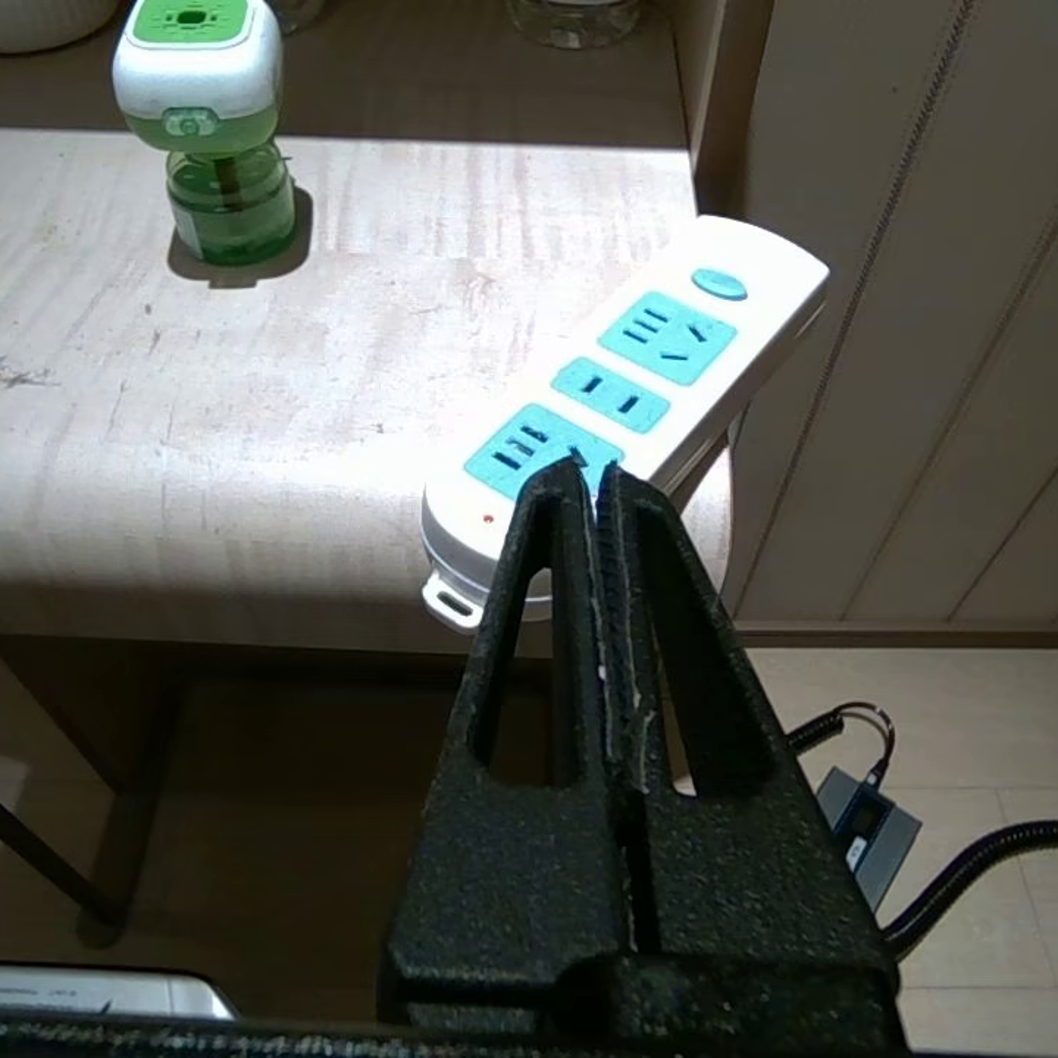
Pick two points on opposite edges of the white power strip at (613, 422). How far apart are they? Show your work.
Actual size ≈ 5.6 cm
Endpoints: (549, 349), (671, 488)
Size in the image = √((671 - 549)² + (488 - 349)²) = 185 px
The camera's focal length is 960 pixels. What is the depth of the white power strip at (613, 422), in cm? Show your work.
Depth = focal length · actual size / size in the image = 960 · 5.6 / 185 = 29.1 cm
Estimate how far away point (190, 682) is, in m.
1.052
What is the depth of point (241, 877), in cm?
93.3
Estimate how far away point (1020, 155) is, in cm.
62.6
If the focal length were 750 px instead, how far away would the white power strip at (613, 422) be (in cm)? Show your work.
Depth = focal length · actual size / size in the image = 750 · 5.6 / 185 = 22.7 cm
